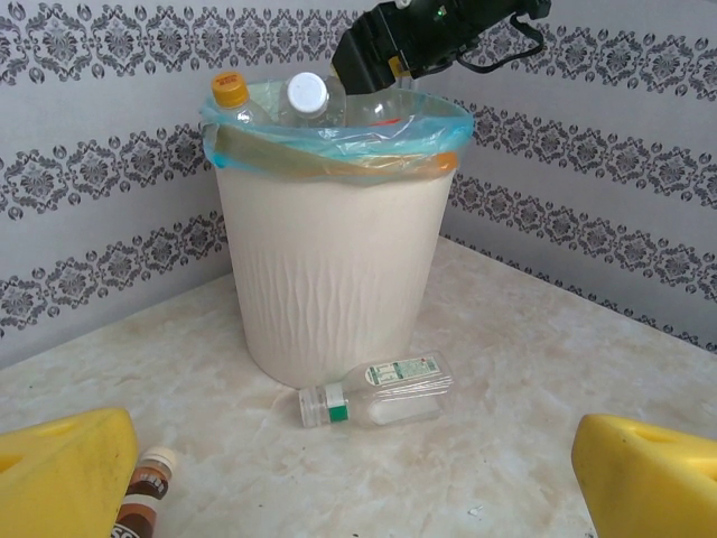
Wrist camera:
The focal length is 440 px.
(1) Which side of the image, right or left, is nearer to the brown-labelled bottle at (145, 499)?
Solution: left
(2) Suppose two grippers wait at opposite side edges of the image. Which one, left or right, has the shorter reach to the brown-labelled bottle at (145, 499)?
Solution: left
